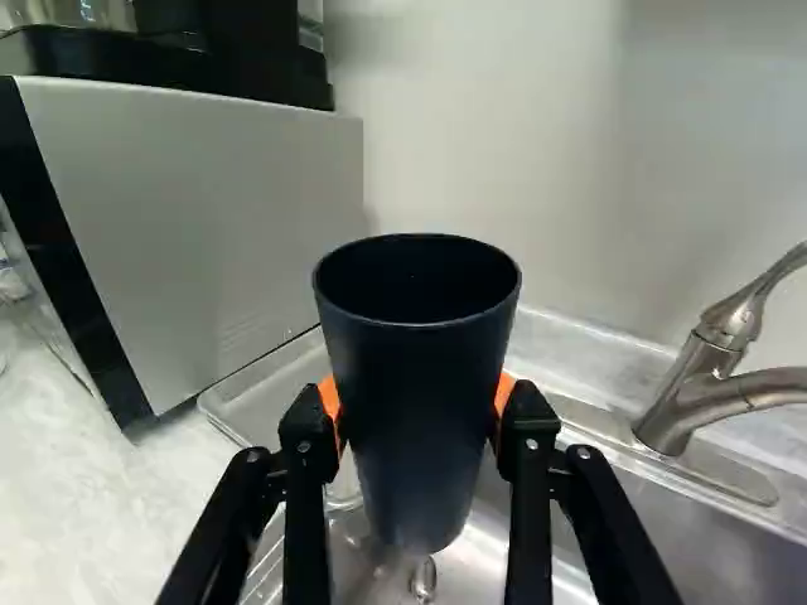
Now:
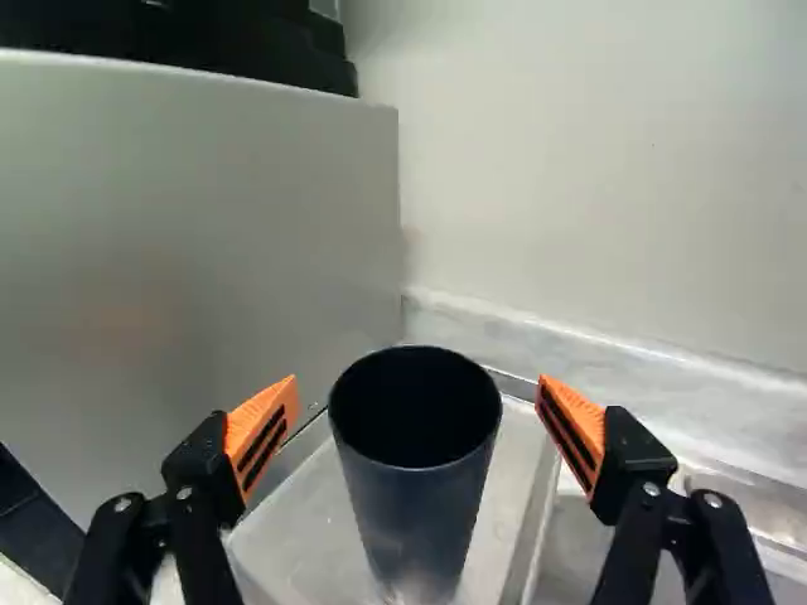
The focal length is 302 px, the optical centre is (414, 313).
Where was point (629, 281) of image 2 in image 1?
[522, 260]
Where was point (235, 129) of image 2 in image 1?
[246, 132]
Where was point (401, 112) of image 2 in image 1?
[366, 122]
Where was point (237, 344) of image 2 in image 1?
[237, 273]
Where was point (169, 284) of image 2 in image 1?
[201, 225]
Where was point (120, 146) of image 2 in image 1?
[182, 141]
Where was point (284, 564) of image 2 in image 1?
[260, 421]
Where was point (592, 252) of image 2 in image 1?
[498, 237]
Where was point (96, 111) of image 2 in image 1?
[171, 120]
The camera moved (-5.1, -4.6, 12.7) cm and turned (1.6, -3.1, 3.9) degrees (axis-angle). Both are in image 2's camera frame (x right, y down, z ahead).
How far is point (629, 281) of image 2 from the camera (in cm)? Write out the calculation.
Match in image 1: (522, 260)
Lens distortion: small
With the camera's turn undone = (522, 260) rotated by (-1.6, 3.1, -3.9) degrees = (537, 260)
Parallax in x = 537 - 629 = -92 px
Pixels from centre = 537 - 414 = 123 px
Depth = (focal length * move right - pixels from centre * move ahead) / parallax = (302 * (-5.1) - 123 * 12.7) / (-92) = (-1540.2 - 1562.1) / (-92) = -3102.3 / (-92) = 33.7 cm
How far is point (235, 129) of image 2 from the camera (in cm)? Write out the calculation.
Match in image 1: (246, 132)
Lens distortion: small
With the camera's turn undone = (246, 132) rotated by (-1.6, 3.1, -3.9) degrees = (258, 159)
Parallax in y = 159 - 129 = 30 px
Pixels from centre = 159 - 313 = -154 px
Depth = (focal length * move down - pixels from centre * move ahead) / parallax = (302 * (-4.6) - (-154) * 12.7) / 30 = (-1389.2 - (-1955.8)) / 30 = 566.6 / 30 = 18.9 cm
